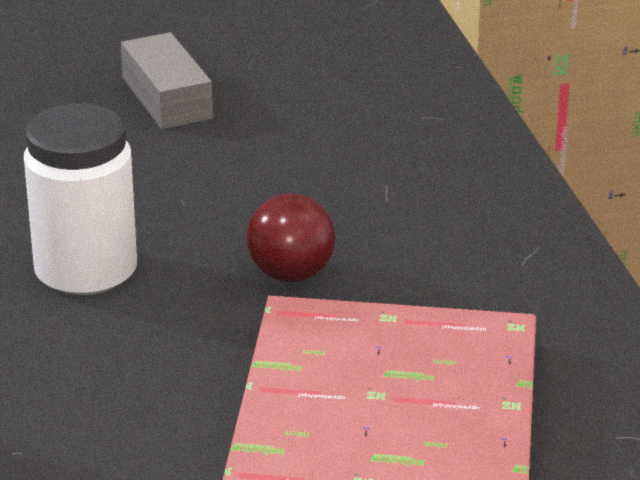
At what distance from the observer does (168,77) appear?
142.8cm

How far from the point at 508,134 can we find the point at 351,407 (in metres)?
0.374

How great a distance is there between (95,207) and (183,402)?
141 mm

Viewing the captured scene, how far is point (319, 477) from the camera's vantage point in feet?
3.479

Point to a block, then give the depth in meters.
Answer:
(166, 80), 1.424 meters

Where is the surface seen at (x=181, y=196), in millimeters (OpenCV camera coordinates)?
(-96, -30, 1347)

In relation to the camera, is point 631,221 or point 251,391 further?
point 631,221

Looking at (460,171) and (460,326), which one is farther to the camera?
(460,171)

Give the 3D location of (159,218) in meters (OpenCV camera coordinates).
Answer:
(-0.109, -0.015, 1.323)

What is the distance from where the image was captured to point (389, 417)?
3.625ft

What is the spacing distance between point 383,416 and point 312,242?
0.530 ft

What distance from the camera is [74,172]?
47.00 inches

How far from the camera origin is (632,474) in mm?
1098

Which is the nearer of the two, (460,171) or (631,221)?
(460,171)

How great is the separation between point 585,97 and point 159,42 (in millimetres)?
904

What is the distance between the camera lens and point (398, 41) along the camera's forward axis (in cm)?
154.6

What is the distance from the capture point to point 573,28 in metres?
2.214

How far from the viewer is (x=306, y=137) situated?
1417 mm
